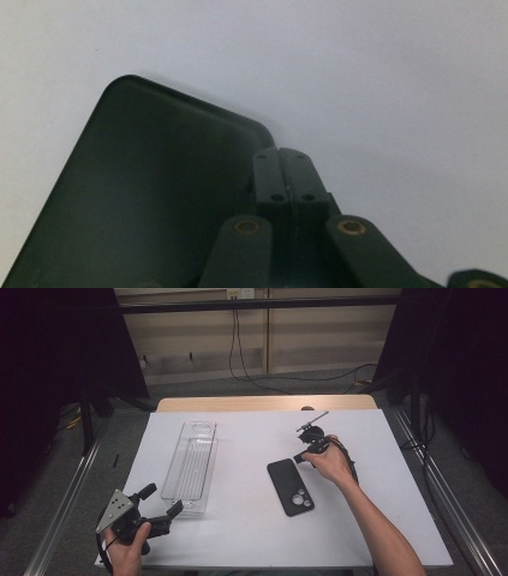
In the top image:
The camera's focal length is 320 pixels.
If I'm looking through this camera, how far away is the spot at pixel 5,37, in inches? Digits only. 6.5
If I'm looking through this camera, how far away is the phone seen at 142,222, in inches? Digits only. 4.8
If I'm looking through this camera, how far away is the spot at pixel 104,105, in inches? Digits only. 5.4
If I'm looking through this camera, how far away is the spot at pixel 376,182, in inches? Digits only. 4.8
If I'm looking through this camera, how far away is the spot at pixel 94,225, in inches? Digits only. 4.9
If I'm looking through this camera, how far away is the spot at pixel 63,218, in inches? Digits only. 5.1
